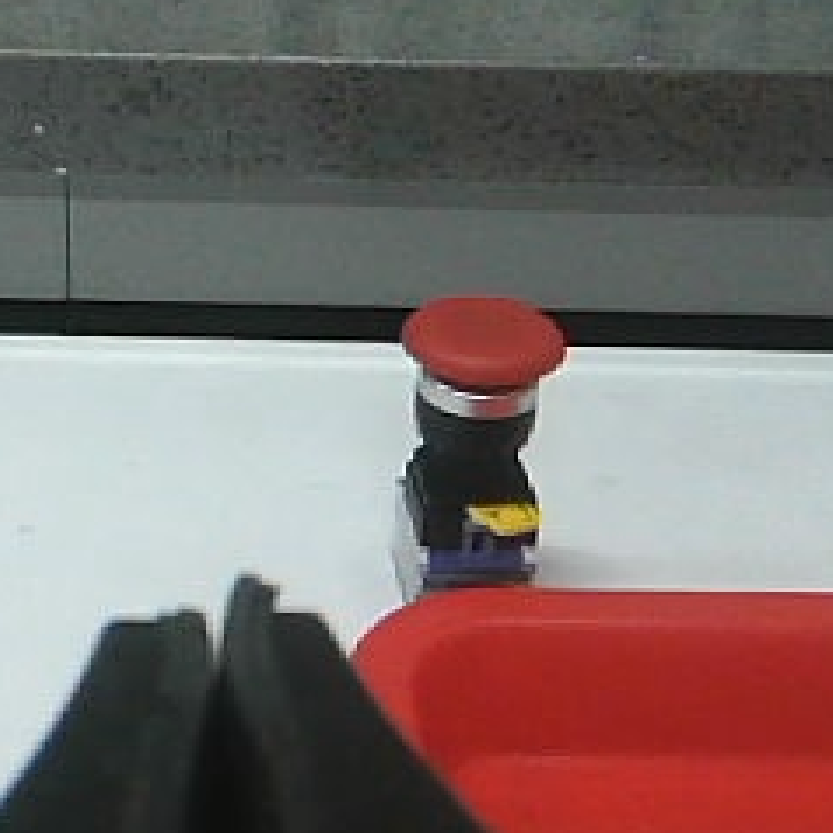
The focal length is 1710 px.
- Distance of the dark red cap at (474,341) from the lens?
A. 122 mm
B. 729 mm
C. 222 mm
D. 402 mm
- D.
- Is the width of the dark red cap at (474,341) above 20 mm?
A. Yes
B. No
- A.
